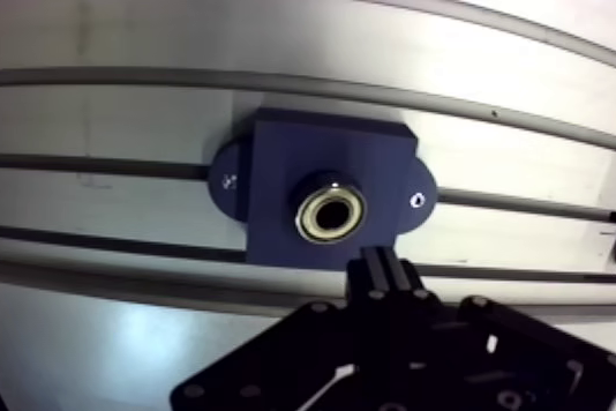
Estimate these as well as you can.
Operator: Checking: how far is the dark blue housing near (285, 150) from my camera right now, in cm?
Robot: 19.7 centimeters
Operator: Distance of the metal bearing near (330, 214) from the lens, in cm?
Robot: 20.7 centimeters
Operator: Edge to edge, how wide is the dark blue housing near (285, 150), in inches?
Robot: 3.1 inches
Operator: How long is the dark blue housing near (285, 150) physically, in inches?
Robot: 4.7 inches
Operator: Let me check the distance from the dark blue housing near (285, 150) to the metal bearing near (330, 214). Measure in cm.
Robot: 3.6 centimeters
